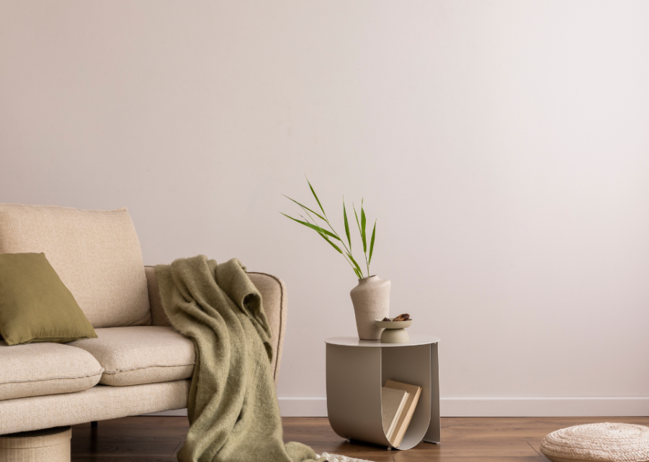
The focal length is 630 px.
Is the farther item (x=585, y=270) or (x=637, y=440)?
(x=585, y=270)

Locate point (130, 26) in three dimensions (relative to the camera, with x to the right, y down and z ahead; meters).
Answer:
(-0.90, -0.95, 2.96)

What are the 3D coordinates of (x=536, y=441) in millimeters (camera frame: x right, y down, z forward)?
(817, 810, 2427)

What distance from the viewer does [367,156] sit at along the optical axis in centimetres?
297

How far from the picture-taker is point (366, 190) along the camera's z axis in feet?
9.73

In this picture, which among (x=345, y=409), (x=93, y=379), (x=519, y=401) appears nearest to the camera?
(x=93, y=379)

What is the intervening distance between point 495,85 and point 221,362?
182cm

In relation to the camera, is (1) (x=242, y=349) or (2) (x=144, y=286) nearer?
(1) (x=242, y=349)

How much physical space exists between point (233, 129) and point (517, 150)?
133 centimetres

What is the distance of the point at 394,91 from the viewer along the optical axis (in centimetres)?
297

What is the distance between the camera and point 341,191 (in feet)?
9.73

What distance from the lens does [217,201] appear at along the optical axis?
9.71 ft

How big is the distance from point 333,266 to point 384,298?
57cm

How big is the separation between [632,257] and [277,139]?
1736 mm

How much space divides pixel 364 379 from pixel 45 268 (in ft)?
3.79

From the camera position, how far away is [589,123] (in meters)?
2.95

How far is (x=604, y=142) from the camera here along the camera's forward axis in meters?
2.94

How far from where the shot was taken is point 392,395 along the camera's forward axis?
94.1 inches

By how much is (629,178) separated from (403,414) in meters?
1.56

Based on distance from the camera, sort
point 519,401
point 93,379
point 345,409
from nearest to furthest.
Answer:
1. point 93,379
2. point 345,409
3. point 519,401

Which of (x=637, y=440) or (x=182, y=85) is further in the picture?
(x=182, y=85)

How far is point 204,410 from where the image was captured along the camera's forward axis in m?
1.99

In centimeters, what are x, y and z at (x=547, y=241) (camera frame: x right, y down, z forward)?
(103, 5, 294)
